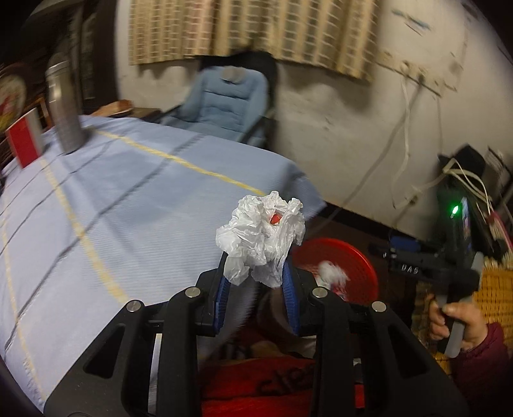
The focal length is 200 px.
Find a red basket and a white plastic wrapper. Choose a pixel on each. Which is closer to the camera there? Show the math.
Red basket: pixel (362, 284), depth ≈ 38.0 cm
White plastic wrapper: pixel (259, 245), depth ≈ 10.9 cm
Depths: 10.9 < 38.0
Answer: white plastic wrapper
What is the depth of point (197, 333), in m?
0.063
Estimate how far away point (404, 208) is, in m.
0.913
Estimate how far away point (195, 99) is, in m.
0.895
